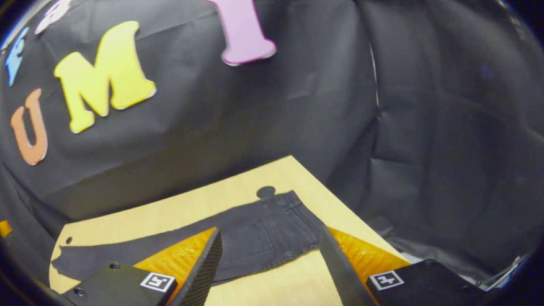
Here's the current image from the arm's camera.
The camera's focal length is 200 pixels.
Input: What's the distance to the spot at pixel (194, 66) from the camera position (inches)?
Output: 18.4 in
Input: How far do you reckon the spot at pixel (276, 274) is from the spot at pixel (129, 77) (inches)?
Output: 25.5 in
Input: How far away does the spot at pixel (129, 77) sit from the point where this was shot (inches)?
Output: 16.5 in
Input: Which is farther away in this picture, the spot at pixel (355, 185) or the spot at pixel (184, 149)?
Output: the spot at pixel (355, 185)
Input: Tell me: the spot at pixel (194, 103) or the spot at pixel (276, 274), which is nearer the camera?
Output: the spot at pixel (276, 274)
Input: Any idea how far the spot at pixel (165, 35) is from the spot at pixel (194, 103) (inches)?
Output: 10.0 in
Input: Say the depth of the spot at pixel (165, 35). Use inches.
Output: 16.0 in
